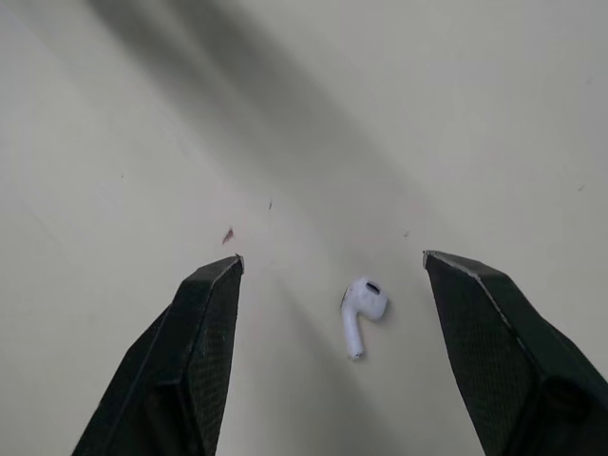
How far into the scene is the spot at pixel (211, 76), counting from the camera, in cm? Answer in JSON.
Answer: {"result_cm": 19}
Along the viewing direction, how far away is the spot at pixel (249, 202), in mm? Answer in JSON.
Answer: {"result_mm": 169}
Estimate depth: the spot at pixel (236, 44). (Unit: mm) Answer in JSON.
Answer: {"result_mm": 201}
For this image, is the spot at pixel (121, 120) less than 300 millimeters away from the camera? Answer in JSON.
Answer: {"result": true}
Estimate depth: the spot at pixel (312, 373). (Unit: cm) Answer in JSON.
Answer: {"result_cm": 14}
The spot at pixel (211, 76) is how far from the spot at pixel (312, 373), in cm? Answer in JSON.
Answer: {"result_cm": 15}
